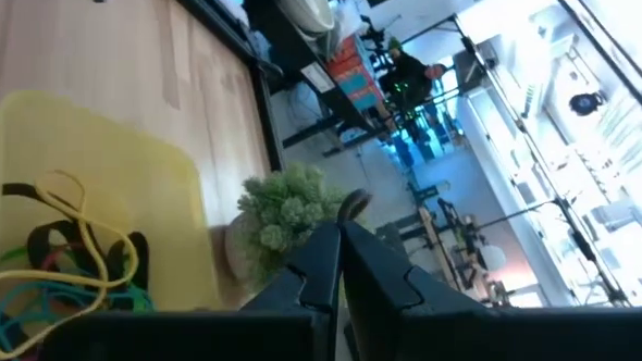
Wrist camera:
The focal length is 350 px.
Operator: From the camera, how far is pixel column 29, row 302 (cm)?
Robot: 18cm
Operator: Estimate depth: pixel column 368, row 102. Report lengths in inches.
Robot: 64in
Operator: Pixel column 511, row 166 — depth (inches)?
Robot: 165in
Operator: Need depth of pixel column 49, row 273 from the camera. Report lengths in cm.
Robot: 19cm
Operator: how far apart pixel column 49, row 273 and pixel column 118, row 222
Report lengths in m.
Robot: 0.08m
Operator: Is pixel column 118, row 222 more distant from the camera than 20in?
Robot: Nope
